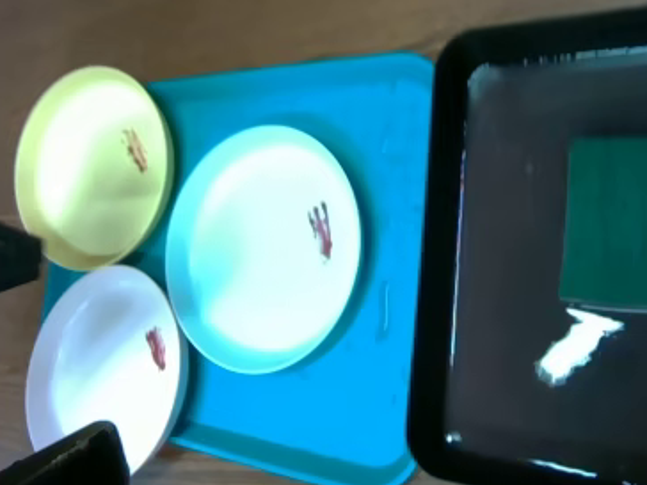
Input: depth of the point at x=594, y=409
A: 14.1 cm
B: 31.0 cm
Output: B
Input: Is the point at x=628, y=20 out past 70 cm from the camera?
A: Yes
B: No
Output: B
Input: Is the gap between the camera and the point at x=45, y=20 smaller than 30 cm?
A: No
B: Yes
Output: A
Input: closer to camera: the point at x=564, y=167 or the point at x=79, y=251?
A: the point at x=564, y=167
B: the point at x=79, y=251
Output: A
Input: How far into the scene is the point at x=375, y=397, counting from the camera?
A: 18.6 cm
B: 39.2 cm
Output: B
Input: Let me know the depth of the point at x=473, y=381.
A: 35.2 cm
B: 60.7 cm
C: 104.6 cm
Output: A
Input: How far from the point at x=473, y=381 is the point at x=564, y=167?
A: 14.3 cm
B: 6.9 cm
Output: A
